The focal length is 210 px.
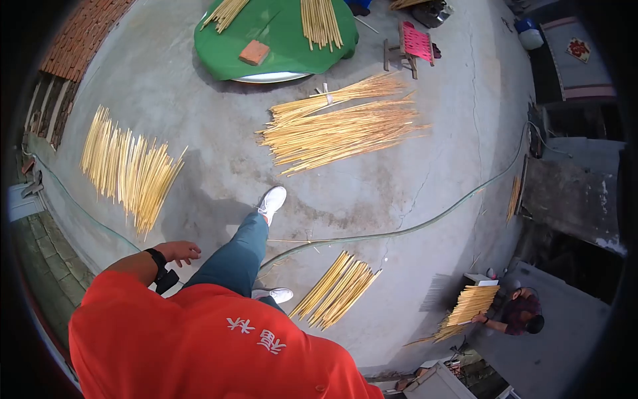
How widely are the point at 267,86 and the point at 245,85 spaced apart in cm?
13.2

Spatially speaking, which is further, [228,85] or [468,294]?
[468,294]

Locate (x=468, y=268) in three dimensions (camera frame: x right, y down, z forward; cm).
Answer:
(136.7, 65.6, 143.5)

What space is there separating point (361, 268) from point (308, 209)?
0.509m

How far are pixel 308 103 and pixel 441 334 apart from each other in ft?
7.699

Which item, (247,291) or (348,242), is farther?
(348,242)

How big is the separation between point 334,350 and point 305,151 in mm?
966

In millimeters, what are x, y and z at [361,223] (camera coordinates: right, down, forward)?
(248, 157, 1199)

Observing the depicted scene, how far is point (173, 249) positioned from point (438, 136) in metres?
1.501

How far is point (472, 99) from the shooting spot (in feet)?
4.010

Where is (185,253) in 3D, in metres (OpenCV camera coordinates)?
(-0.354, 0.147, 0.436)

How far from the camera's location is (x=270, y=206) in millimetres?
1022

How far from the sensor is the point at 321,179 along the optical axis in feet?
3.690

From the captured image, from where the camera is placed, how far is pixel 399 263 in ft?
4.168

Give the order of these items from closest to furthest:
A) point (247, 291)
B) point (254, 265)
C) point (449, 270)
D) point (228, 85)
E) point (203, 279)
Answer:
point (203, 279), point (247, 291), point (254, 265), point (228, 85), point (449, 270)

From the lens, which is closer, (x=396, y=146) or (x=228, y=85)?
(x=228, y=85)

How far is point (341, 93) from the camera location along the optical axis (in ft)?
3.390

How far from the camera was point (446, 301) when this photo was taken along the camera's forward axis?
1415mm

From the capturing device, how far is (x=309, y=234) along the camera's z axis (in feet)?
3.735

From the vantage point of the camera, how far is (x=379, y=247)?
123.2 cm

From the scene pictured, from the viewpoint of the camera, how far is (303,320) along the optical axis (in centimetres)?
120.3

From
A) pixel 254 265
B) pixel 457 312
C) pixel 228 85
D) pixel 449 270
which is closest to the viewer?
pixel 254 265

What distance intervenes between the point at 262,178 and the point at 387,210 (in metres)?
0.754
